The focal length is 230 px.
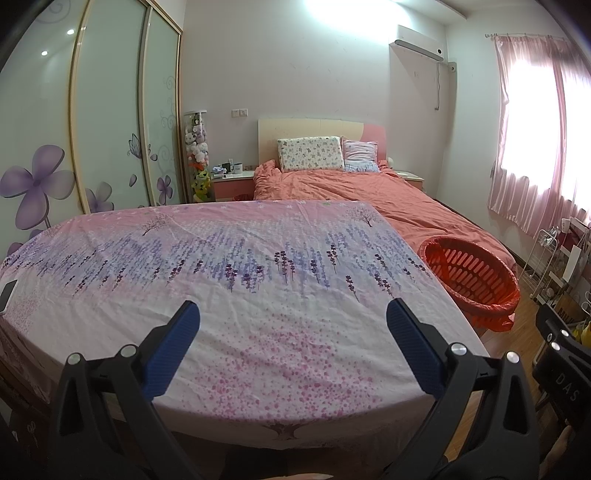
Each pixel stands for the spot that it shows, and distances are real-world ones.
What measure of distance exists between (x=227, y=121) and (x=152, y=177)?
41.45 inches

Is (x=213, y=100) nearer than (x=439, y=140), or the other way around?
(x=213, y=100)

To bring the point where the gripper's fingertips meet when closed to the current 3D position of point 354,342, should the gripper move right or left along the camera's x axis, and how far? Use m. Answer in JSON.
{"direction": "right", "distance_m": 0.071}

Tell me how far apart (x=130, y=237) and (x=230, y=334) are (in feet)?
1.33

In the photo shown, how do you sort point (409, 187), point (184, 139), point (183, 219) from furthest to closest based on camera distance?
point (184, 139) > point (409, 187) > point (183, 219)

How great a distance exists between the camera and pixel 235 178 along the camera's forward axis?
2087mm

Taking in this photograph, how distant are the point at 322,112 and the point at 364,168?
0.78 m

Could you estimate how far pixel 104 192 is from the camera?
0.97 m

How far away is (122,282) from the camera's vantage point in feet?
1.03

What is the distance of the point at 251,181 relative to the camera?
2.10 m

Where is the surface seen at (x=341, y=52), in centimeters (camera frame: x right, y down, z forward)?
(54.1, -213.8, 187.0)

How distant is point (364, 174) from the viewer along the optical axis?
83.23 inches

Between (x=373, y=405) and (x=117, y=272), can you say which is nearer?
(x=373, y=405)

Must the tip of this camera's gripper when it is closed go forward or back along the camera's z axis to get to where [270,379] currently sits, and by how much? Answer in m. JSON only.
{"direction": "forward", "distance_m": 0.070}

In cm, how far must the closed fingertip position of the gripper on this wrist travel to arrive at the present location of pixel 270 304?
17.9

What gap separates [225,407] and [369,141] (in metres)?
2.69

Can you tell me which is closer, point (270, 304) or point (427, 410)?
point (427, 410)

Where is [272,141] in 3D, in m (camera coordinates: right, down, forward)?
(-0.223, -1.047, 2.220)

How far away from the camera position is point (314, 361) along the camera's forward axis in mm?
222

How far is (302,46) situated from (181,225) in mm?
2489

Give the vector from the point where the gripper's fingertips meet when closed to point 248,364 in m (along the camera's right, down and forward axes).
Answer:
(-0.049, 0.098, 0.085)

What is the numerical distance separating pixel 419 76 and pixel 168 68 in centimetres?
294.8

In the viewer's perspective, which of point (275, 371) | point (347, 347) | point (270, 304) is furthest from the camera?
point (270, 304)

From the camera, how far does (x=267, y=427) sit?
16.3 centimetres

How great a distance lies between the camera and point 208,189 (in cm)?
226.1

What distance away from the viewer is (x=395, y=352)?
8.82 inches

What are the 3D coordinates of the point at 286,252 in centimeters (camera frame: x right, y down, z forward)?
(-1.4, 2.0, 41.5)
